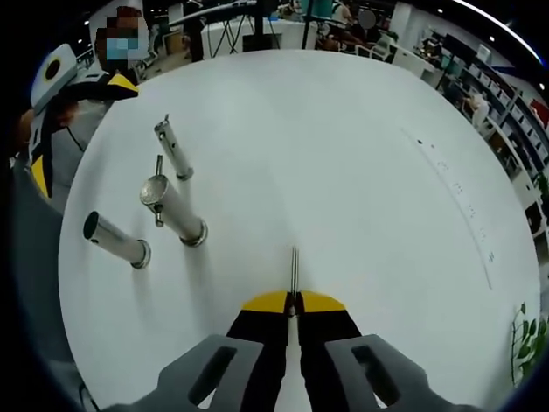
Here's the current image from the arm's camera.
The picture puts the loose cotter pin at (x=294, y=272) at a depth of 0.127m.
From the look of it, point (x=232, y=168) is 0.173m from the camera.
The picture puts point (x=323, y=130) at a depth of 0.204m.
From the look of it, point (x=409, y=285) is 0.118m from the camera.
Of point (x=196, y=162) and point (x=168, y=275), the more remote from the camera is point (x=196, y=162).
